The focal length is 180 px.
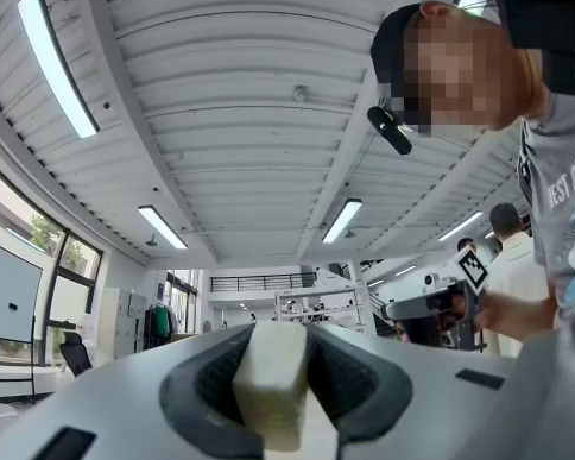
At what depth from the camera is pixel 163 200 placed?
7.064ft

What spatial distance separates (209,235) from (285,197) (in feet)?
5.555

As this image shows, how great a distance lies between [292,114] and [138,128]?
1.335m

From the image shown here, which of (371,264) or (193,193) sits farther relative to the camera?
(371,264)

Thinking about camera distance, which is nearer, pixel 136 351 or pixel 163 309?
pixel 136 351

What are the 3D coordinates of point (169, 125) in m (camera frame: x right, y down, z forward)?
(-1.059, -0.968, 1.327)

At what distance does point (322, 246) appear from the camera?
4148mm

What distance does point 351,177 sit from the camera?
2244 millimetres

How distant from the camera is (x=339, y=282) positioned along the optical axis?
4191mm

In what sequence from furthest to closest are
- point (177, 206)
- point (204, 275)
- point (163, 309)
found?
point (204, 275) → point (163, 309) → point (177, 206)

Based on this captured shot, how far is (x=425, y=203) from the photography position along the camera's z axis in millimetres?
2822

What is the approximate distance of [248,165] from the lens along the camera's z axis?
1.911 m

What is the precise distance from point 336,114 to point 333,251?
344.6cm

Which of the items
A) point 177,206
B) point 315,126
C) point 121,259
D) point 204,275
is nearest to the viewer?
point 315,126

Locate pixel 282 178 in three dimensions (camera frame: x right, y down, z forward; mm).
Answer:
(-62, -625, 2156)

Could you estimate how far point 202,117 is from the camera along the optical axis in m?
1.339

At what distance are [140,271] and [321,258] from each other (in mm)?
4483

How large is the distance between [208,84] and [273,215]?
1989mm

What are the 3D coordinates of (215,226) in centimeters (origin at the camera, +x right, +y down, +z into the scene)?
(-122.6, -6.7, 293.4)

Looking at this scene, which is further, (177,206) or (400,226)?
(400,226)

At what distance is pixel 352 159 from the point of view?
1.767 m

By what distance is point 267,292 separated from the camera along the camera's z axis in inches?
206.02

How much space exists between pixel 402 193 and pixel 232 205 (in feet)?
8.630
